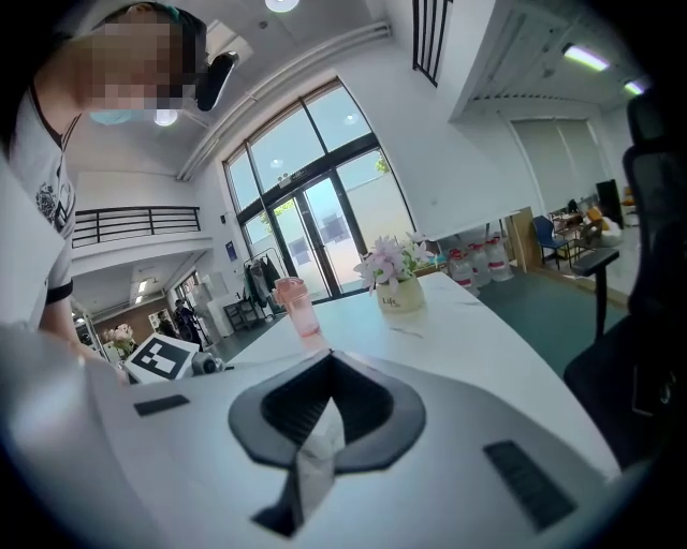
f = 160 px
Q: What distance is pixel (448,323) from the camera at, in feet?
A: ~0.9 feet
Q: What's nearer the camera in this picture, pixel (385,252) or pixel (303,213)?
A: Pixel (385,252)
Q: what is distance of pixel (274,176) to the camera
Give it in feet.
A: ~9.2 feet
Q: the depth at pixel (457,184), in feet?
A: ~5.7 feet
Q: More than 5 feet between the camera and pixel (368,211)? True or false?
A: True
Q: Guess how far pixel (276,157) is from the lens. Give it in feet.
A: ~8.9 feet
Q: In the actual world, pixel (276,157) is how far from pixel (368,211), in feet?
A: ~7.1 feet
